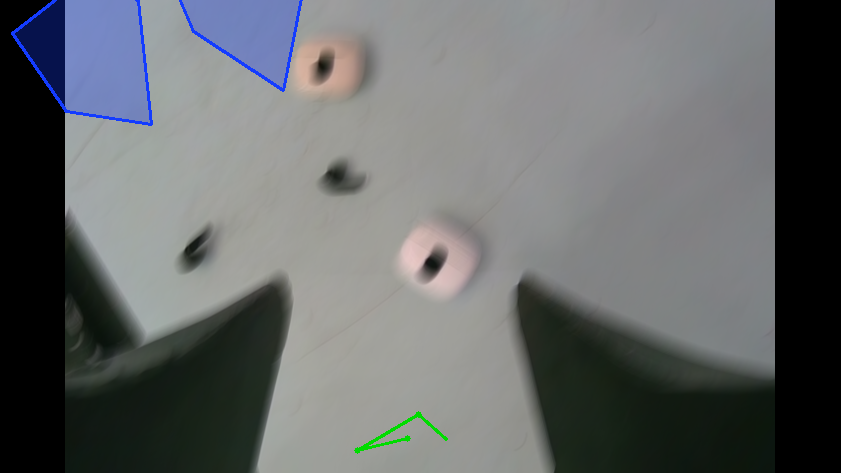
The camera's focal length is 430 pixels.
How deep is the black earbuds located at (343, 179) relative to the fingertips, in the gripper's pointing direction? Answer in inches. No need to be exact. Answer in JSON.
{"answer_in": 6}
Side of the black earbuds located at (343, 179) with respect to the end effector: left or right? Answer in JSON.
{"answer": "left"}
